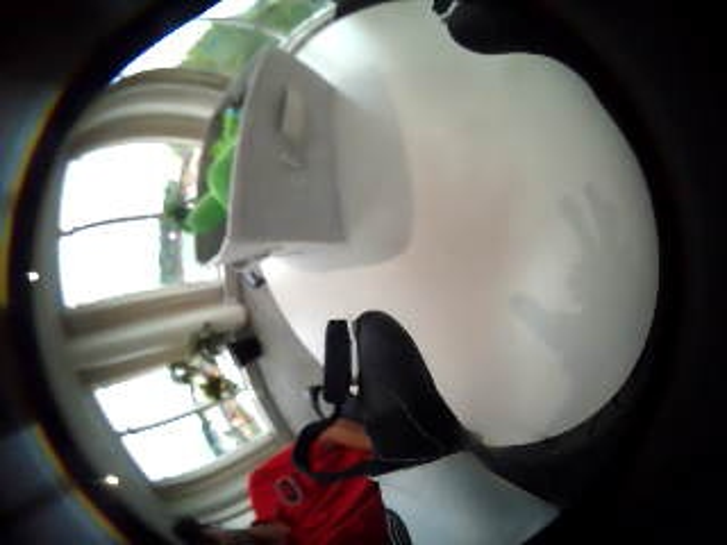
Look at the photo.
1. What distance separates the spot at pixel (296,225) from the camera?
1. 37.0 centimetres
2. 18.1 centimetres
2. 18.1 centimetres
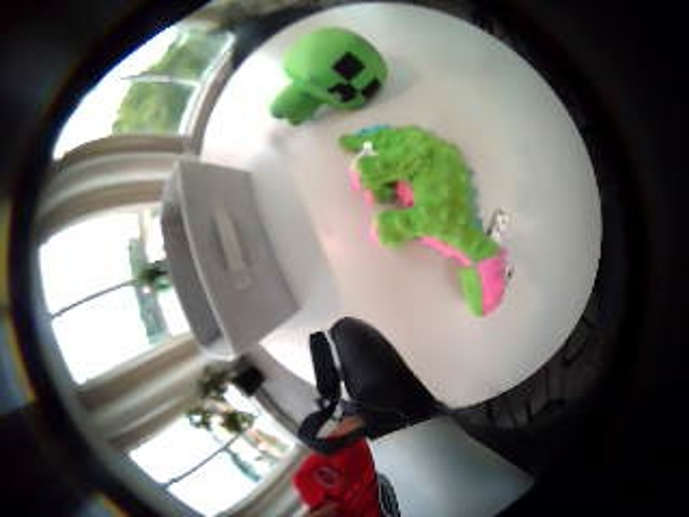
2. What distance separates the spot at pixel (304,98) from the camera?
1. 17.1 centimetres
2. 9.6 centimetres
1. 17.1 centimetres
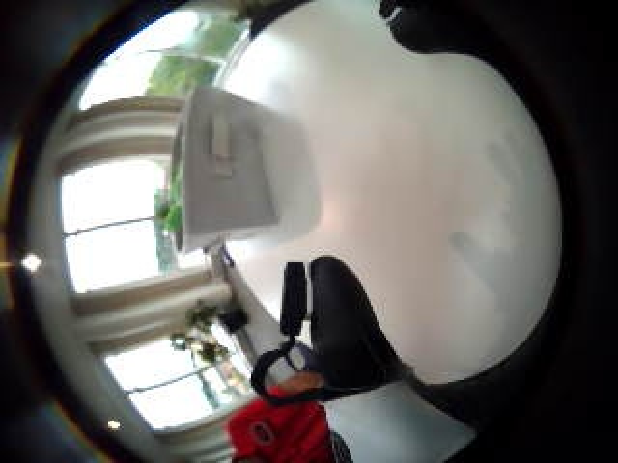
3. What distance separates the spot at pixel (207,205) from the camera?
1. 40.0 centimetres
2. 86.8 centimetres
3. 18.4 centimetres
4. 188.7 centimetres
3. 18.4 centimetres
